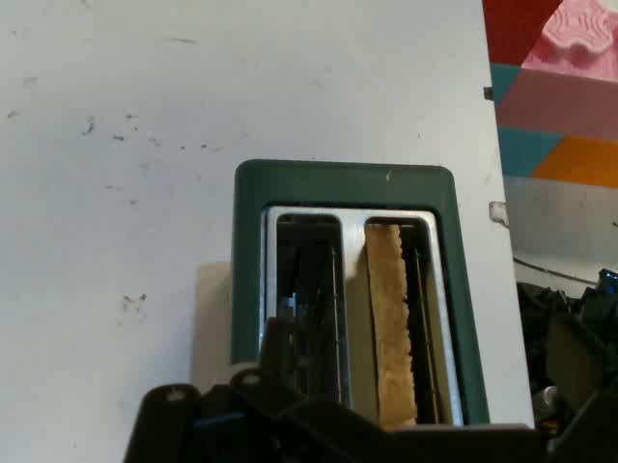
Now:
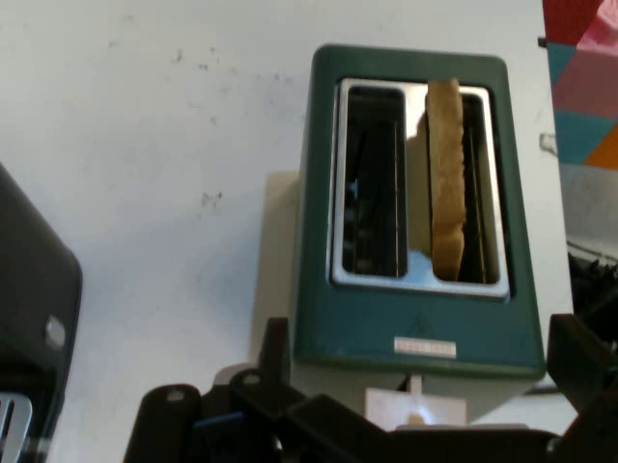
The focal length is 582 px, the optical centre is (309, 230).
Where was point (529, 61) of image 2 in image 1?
[476, 117]
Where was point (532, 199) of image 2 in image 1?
[484, 278]
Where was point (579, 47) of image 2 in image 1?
[524, 67]
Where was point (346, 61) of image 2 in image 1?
[273, 182]
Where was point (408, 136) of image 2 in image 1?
[348, 276]
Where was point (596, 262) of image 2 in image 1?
[547, 290]
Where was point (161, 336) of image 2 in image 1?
out of view
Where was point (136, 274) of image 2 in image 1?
[46, 403]
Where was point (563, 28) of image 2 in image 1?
[508, 48]
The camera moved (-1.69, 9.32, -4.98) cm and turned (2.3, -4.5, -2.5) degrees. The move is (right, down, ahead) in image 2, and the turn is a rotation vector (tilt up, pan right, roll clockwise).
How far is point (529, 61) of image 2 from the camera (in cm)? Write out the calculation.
Same point in image 1: (476, 117)
Lens distortion: small
Corrected for the turn = (476, 117) rotated by (-2.3, 4.5, 2.5) degrees = (530, 147)
Parallax in y = 147 - 61 = 86 px
Pixels from centre = 147 - 230 = -83 px
Depth = (focal length · move down - pixels from centre · move ahead) / parallax = (582 · 9.32 - (-83) · (-4.98)) / 86 = (5424.24 - 413.34) / 86 = 5010.9 / 86 = 58.3 cm
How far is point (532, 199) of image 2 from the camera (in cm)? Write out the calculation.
Same point in image 1: (484, 278)
Lens distortion: small
Corrected for the turn = (484, 278) rotated by (-2.3, 4.5, 2.5) degrees = (533, 312)
Parallax in y = 312 - 199 = 113 px
Pixels from centre = 312 - 230 = 82 px
Depth = (focal length · move down - pixels from centre · move ahead) / parallax = (582 · 9.32 - 82 · (-4.98)) / 113 = (5424.24 - (-408.36)) / 113 = 5832.6 / 113 = 51.6 cm
